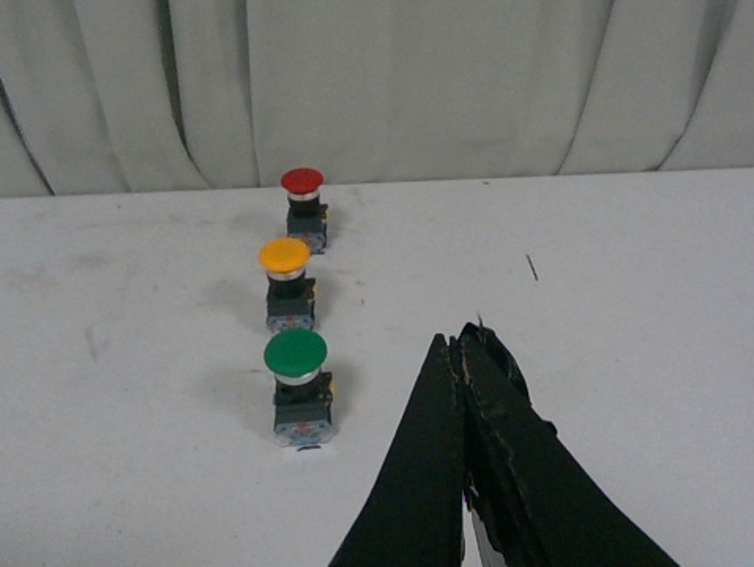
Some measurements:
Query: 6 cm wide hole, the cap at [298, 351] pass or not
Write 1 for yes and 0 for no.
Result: 1
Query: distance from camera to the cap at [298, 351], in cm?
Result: Around 37.7 cm
